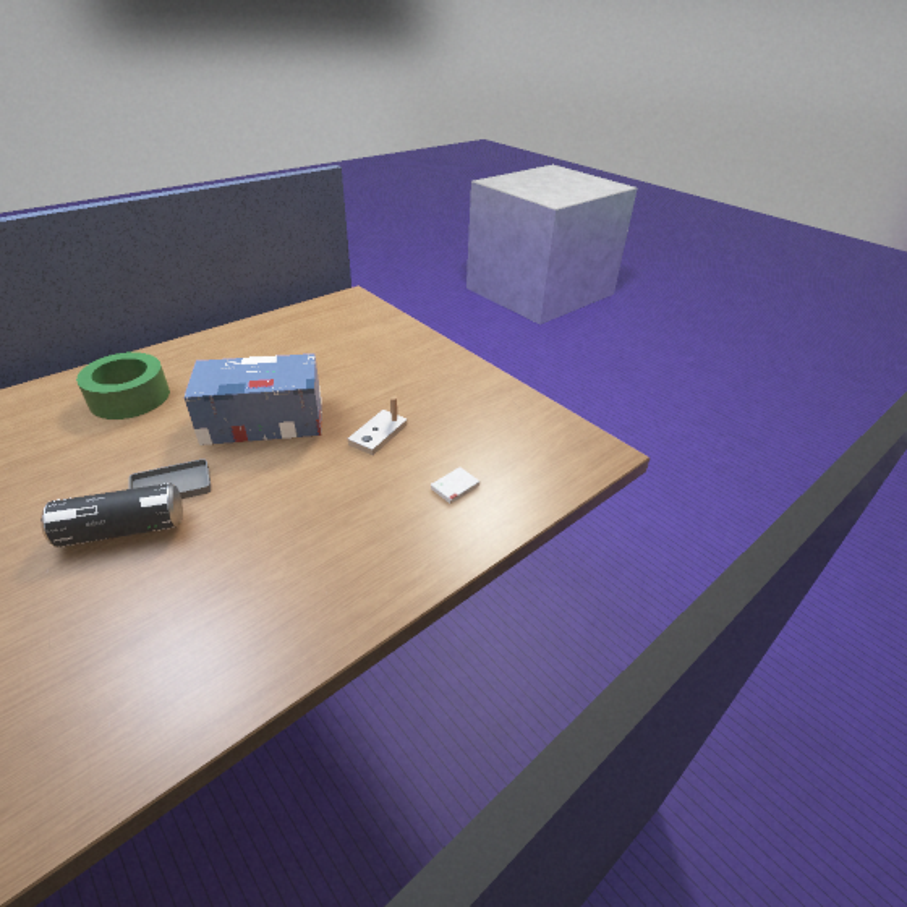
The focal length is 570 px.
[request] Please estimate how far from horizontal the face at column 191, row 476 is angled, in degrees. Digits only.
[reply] 1
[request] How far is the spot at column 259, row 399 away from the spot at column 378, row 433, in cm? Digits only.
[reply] 16.7
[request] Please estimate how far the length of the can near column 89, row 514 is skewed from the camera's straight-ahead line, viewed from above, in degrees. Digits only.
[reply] 73
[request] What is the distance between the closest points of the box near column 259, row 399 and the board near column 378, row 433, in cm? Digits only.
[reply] 4.6
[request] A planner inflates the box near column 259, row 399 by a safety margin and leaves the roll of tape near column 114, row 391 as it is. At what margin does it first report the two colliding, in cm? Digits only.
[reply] 7.3
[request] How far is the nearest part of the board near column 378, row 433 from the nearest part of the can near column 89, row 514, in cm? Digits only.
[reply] 22.6
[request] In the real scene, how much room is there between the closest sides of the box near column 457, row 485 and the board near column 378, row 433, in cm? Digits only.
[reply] 10.5
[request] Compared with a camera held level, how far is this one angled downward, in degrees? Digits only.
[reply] 39
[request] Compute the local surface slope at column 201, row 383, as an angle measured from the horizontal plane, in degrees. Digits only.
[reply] 0
